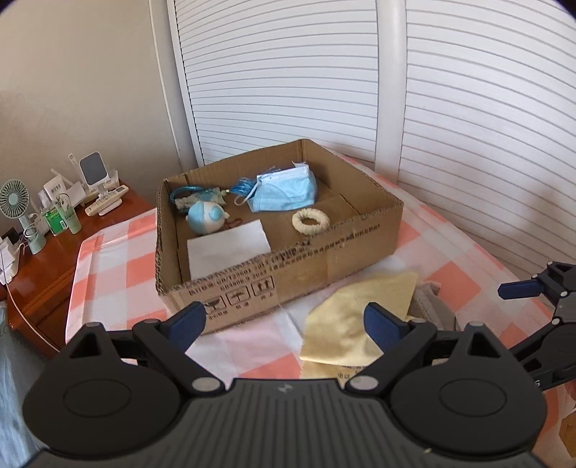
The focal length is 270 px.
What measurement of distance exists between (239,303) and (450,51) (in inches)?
17.90

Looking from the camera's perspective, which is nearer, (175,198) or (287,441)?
(287,441)

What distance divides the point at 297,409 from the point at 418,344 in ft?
0.163

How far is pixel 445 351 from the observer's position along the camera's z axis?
77 millimetres

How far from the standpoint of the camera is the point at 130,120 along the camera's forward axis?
76.6 centimetres

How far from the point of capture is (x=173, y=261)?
0.957 feet

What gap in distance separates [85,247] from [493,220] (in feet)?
2.419

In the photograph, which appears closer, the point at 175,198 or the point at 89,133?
the point at 175,198

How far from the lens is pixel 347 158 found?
1.737 feet

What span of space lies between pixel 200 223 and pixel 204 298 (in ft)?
0.436

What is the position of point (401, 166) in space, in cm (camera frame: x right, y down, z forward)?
(21.9, -14.2, 45.7)

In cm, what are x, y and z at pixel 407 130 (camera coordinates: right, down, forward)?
(21.5, -19.7, 40.6)

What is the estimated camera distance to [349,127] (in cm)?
52.4

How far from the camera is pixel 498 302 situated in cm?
23.3

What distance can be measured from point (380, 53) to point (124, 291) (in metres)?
0.535

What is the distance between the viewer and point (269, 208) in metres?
0.379

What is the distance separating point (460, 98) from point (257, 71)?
49.0cm

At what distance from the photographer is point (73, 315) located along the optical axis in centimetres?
27.8

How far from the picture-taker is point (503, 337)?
199mm

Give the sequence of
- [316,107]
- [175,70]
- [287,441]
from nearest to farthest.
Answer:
[287,441] → [316,107] → [175,70]

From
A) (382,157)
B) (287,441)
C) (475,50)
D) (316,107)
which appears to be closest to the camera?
(287,441)

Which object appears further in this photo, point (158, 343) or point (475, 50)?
point (475, 50)

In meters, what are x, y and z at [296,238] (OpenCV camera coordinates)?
(0.014, -0.005, 0.330)
